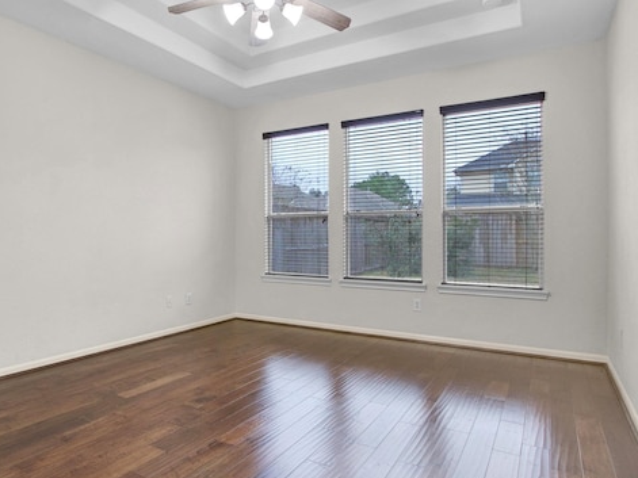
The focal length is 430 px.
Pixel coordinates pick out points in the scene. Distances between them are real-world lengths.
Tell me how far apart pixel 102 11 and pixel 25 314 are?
248cm

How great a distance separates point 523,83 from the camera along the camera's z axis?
4.09 metres

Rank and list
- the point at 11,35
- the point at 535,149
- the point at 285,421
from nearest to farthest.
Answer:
1. the point at 285,421
2. the point at 11,35
3. the point at 535,149

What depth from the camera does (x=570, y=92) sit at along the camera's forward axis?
3927 millimetres

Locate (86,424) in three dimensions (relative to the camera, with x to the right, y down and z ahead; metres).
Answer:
(-1.35, 1.07, 2.42)

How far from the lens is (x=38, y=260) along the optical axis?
3.42 meters

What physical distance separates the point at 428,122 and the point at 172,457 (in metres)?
3.79

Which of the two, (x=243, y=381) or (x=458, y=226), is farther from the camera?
(x=458, y=226)

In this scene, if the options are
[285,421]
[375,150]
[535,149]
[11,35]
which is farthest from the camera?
[375,150]

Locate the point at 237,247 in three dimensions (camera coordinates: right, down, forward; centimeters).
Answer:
(-108, 11, 565)

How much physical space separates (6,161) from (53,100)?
685 mm

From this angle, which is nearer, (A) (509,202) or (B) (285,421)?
(B) (285,421)

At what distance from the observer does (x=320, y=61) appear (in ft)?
14.5

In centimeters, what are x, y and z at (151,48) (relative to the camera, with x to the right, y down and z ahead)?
(-152, -172, 379)

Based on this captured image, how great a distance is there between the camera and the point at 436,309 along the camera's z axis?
176 inches

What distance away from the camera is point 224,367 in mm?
3532

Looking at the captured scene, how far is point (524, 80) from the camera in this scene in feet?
13.4

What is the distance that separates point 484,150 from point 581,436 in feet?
8.78

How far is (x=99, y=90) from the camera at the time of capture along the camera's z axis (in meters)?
3.90

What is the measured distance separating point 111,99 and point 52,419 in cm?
289

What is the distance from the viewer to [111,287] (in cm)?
404

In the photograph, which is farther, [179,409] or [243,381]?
[243,381]

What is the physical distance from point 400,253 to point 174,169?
2665mm
